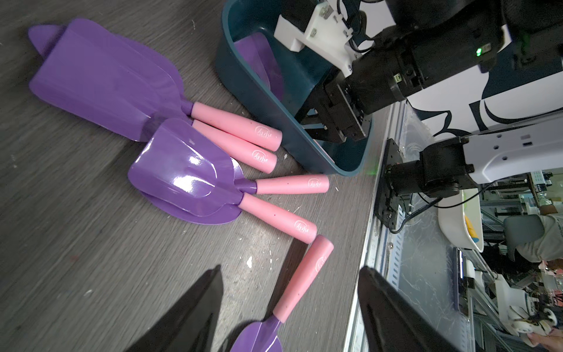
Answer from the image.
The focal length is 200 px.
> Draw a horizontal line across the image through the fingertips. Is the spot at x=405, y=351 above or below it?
below
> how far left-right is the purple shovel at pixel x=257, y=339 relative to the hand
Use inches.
left by 1.2 in
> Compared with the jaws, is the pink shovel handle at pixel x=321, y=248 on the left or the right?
right
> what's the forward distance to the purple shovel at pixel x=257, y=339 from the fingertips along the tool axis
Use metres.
around 0.047 m
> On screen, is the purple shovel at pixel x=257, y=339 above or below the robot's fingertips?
below
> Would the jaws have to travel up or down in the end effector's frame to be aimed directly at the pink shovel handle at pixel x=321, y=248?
down
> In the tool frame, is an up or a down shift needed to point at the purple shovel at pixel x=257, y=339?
down
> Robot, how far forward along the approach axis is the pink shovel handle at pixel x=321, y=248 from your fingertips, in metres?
around 0.115 m
